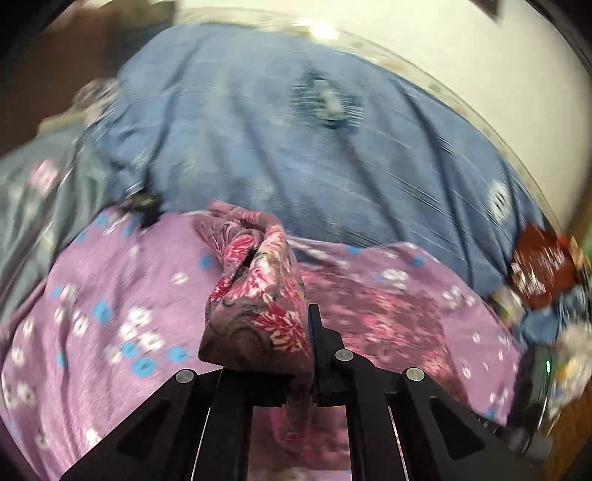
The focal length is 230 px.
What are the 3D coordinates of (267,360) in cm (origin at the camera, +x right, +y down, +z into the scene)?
(-1.0, 3.6, 6.9)

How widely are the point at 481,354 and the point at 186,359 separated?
1.278 ft

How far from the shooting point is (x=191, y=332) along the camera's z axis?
19.5cm

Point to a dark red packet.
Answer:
[540, 273]

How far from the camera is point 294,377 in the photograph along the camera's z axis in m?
0.075

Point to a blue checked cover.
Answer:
(315, 147)

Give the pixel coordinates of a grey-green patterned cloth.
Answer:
[33, 192]

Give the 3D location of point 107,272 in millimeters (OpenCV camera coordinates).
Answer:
(-241, 26, 215)

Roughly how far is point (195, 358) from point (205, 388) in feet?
0.430

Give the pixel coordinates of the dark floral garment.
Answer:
(258, 292)

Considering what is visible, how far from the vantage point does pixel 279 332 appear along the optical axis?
6.9 cm

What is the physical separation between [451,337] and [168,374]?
1.107ft

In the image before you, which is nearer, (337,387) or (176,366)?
(337,387)

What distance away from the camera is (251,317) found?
2.63 inches

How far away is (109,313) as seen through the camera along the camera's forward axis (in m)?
0.172

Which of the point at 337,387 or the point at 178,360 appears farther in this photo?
the point at 178,360

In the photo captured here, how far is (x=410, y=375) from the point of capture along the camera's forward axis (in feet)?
0.211

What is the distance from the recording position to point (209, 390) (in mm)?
66

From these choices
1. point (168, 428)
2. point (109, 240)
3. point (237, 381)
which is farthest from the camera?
point (109, 240)

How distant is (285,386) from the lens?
7.0 centimetres

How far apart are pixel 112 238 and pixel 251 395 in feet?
1.071
